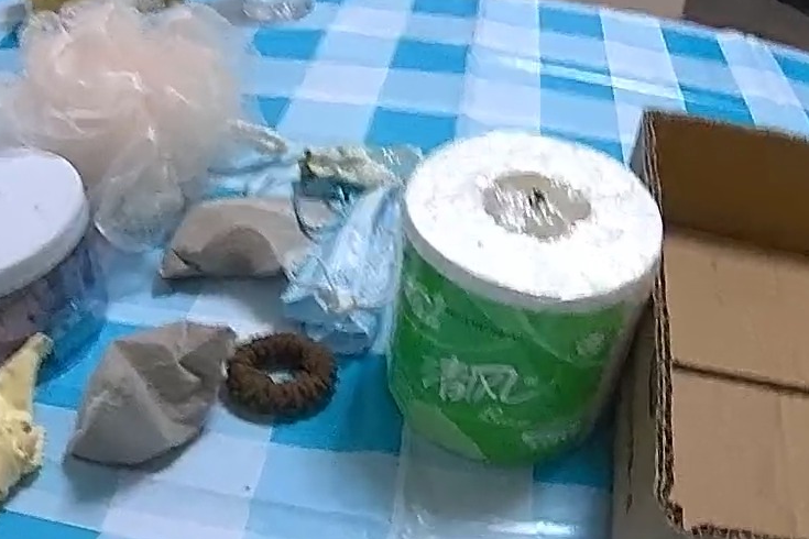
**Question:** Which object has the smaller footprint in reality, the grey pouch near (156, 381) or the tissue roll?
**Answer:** the grey pouch

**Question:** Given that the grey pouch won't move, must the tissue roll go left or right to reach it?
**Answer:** left

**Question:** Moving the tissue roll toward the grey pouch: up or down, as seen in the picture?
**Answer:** down

